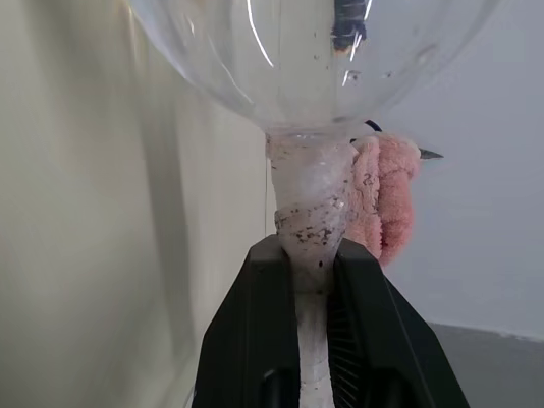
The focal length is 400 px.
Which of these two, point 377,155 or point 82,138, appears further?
point 377,155

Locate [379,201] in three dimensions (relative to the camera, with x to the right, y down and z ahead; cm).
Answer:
(9.2, -0.1, 34.9)

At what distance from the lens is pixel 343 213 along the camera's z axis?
2.99 inches

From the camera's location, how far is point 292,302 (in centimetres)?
7.0

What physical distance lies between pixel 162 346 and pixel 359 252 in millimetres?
56

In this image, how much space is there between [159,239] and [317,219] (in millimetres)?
43

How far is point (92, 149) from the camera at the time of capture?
0.073 meters

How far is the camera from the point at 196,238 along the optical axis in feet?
0.380

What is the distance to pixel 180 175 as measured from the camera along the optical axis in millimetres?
106

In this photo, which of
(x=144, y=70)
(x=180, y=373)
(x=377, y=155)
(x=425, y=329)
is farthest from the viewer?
(x=377, y=155)

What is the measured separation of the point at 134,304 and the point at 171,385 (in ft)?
0.111

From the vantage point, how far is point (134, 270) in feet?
0.287

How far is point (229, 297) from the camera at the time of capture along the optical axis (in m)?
0.075

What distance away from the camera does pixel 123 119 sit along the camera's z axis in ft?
0.266

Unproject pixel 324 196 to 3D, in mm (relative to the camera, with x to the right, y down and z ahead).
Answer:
(9, -1, 72)

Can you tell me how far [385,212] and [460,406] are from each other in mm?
292

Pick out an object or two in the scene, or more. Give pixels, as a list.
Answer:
- bowl (317, 36)

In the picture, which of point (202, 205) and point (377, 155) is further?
point (377, 155)
